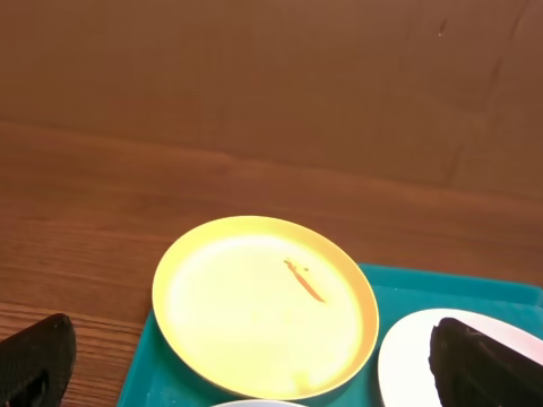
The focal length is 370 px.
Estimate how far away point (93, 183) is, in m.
0.467
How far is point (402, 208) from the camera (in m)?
0.520
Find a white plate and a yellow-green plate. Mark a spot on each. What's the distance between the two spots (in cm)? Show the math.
White plate: at (411, 362), depth ≈ 28.3 cm
Yellow-green plate: at (264, 305), depth ≈ 31.1 cm
Difference across the image ≈ 11.9 cm
Depth difference = 31.1 − 28.3 = 2.8 cm
Total distance = √(difference across the image² + depth difference²) = √(11.9² + 2.8²) = 12.2 cm
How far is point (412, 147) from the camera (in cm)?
59.6
